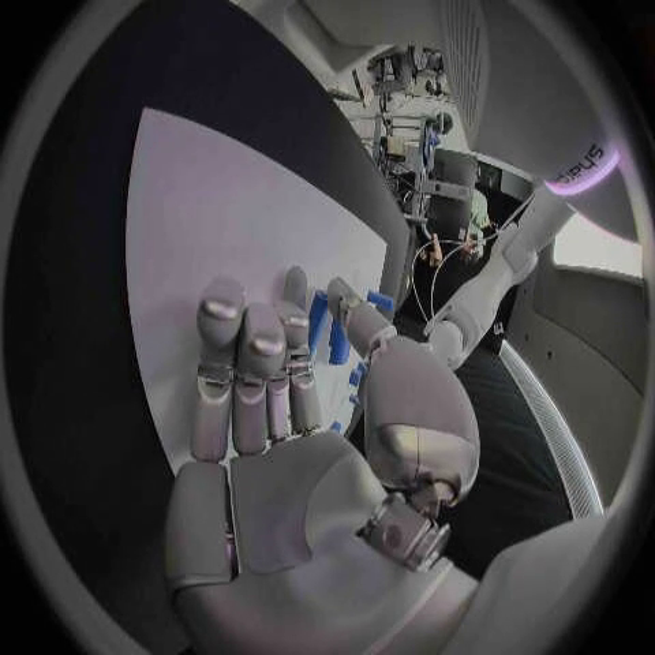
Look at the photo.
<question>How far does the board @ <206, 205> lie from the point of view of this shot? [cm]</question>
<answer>7.0 centimetres from the camera.</answer>
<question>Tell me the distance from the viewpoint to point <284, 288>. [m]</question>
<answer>It's 0.131 metres away.</answer>
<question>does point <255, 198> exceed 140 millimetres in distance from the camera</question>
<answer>No</answer>
